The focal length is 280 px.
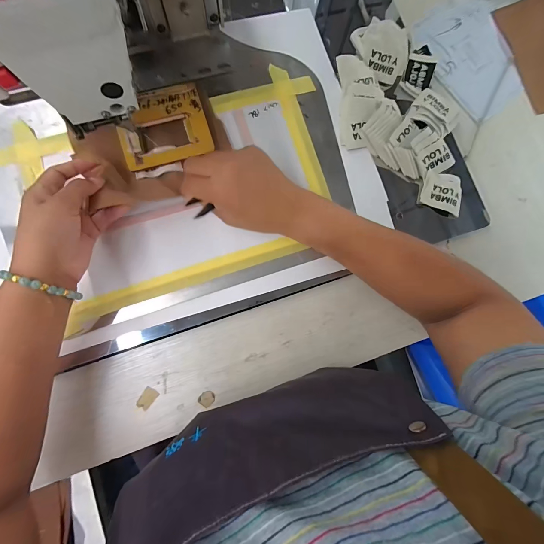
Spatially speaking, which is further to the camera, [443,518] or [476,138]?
[476,138]

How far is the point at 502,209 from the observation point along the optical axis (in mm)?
400

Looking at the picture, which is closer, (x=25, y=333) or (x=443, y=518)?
(x=443, y=518)

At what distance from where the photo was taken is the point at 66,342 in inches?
11.86

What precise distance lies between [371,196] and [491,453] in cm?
29.6

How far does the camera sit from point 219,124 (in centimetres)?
36.8

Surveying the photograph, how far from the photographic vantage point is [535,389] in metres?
0.192

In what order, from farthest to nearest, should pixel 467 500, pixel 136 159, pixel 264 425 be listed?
1. pixel 136 159
2. pixel 264 425
3. pixel 467 500

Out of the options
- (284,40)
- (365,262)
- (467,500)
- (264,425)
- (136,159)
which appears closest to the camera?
(467,500)

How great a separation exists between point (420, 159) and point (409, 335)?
23.4 centimetres

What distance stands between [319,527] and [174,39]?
50.6 centimetres

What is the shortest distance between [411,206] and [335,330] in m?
0.198

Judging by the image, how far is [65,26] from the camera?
191mm

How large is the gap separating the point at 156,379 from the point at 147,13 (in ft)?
1.375

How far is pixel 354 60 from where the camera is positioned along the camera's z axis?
0.383 m

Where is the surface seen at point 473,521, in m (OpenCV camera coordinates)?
(0.112, 0.139, 0.148)

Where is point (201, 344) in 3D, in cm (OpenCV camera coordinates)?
(-8.8, 9.1, 34.5)

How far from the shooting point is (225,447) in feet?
0.725

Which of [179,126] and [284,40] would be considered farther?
[284,40]

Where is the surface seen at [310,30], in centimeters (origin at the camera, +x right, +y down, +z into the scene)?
(5.6, -34.8, 40.5)

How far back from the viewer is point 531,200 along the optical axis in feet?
1.312

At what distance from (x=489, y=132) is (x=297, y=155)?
30.4 centimetres

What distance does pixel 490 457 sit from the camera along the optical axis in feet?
0.578
